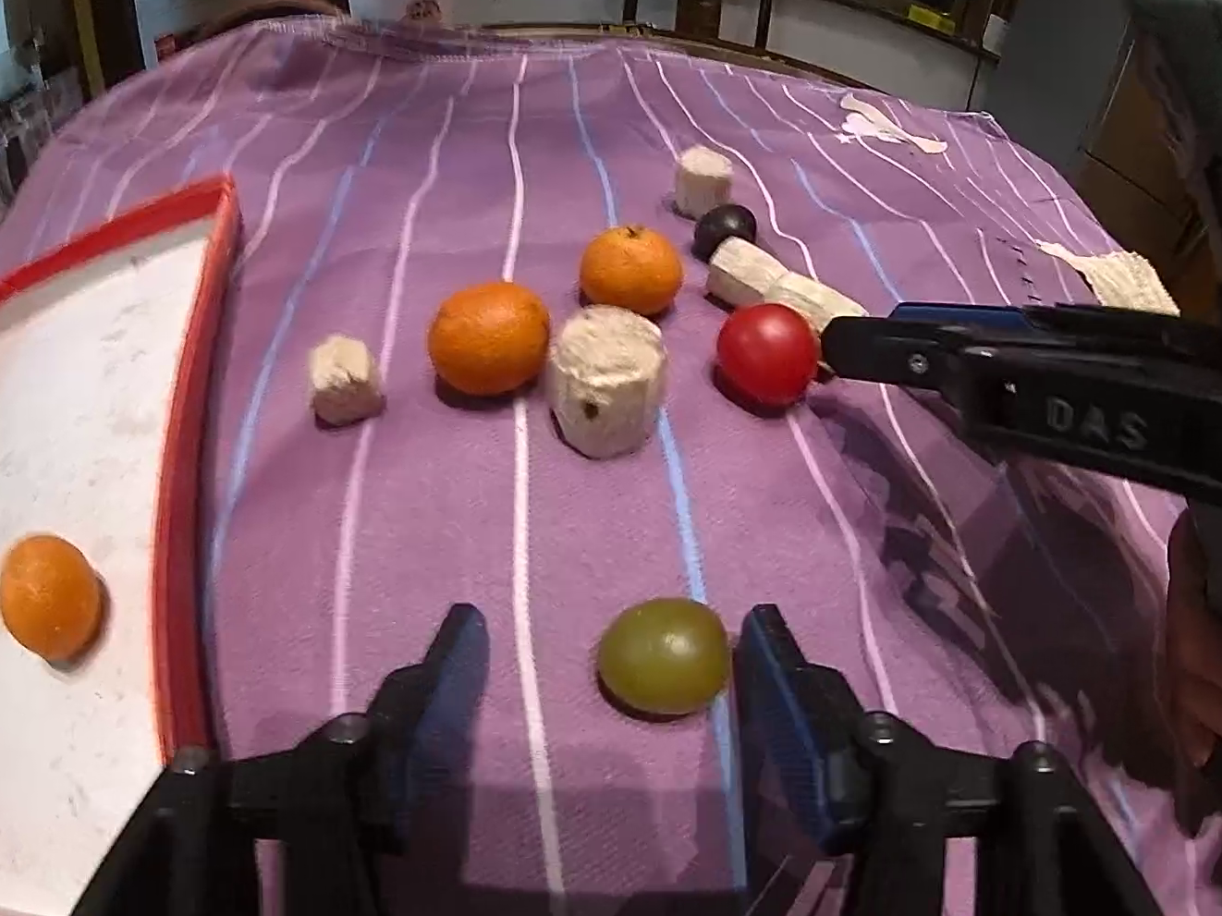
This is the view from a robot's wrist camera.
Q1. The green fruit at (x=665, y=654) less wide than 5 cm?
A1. Yes.

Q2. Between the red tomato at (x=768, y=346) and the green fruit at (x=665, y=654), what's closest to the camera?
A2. green fruit

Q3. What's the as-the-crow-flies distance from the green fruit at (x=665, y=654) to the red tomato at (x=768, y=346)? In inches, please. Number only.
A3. 3.8

